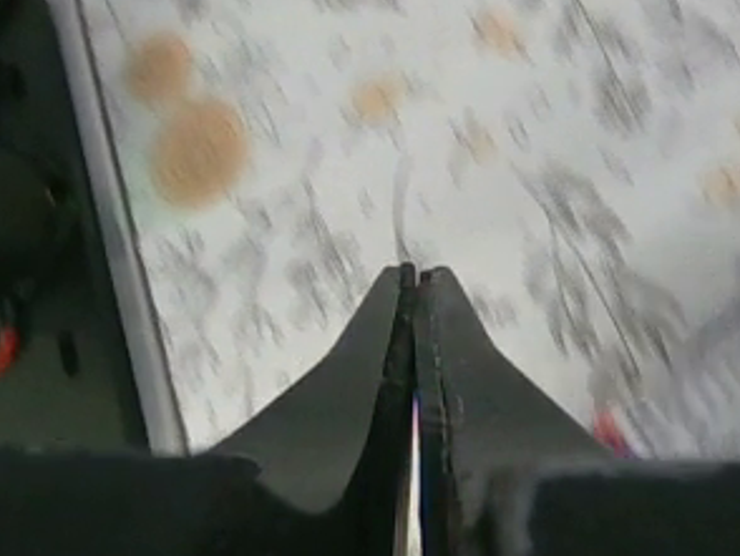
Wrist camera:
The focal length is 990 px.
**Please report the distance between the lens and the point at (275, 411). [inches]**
3.7

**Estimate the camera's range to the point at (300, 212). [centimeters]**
32.9

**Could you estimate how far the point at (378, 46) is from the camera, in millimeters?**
332

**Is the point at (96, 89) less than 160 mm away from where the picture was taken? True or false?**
false

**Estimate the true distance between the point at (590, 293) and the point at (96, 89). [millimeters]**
202

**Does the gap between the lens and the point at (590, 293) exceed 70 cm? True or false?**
false

